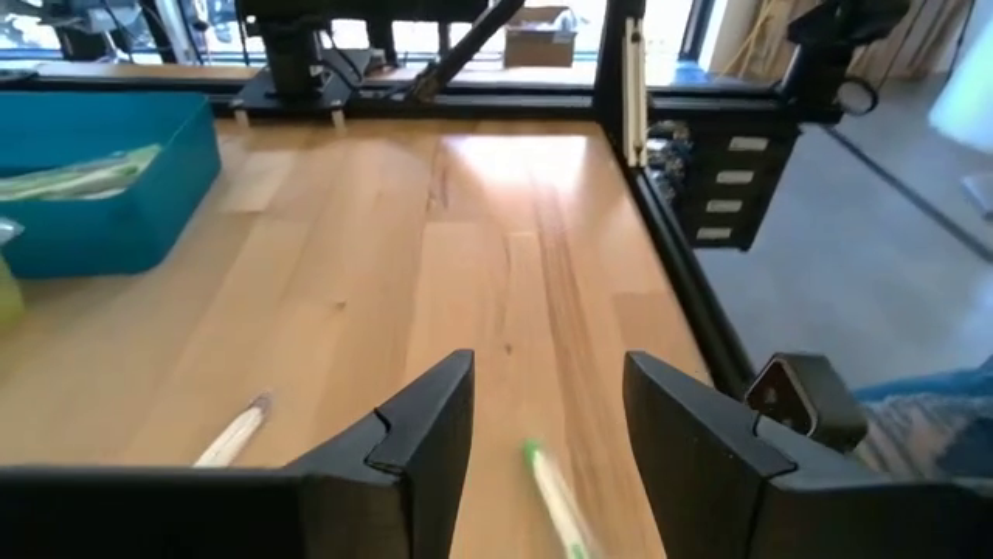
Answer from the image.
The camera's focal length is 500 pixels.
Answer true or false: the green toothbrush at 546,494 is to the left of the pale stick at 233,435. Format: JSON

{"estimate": "false"}

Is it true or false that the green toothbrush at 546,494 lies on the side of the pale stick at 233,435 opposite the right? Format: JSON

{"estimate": "false"}

